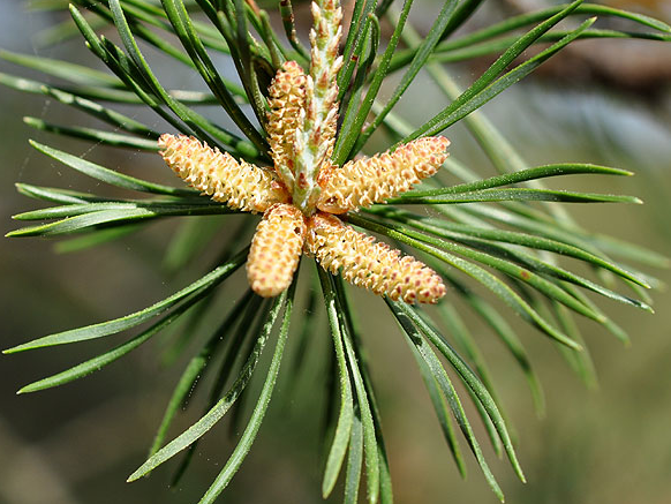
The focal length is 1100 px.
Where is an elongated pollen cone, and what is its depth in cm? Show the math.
Position in the image: (276, 249)
Opposite edges: (262, 295), (288, 204)
Apparent size = √((288 − 262)² + (295 − 204)²) = 95 px
Real size ≈ 1.0 cm
Distance from the camera = focal length × real size / apparent size = 1100 × 1.0 / 95 = 11.6 cm
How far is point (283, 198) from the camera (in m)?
0.127
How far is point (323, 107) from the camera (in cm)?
11.8
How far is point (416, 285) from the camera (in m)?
0.115
